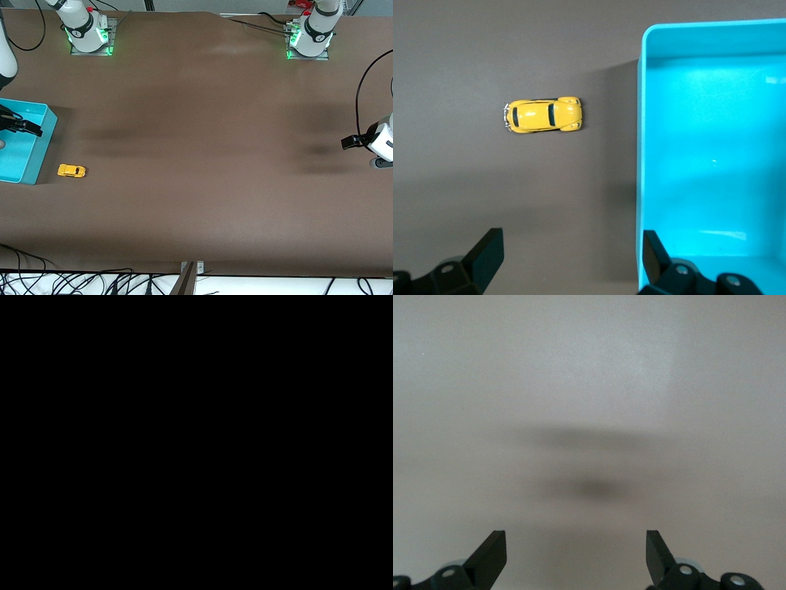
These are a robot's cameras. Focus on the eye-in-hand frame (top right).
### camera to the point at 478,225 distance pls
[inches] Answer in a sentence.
The image puts the point at 478,225 at a depth of 15.1 inches.

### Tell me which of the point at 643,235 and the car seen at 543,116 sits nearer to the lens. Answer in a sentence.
Between the point at 643,235 and the car seen at 543,116, the one that comes first in depth is the point at 643,235.

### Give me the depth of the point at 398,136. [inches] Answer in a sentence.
The range from the camera to the point at 398,136 is 14.4 inches.

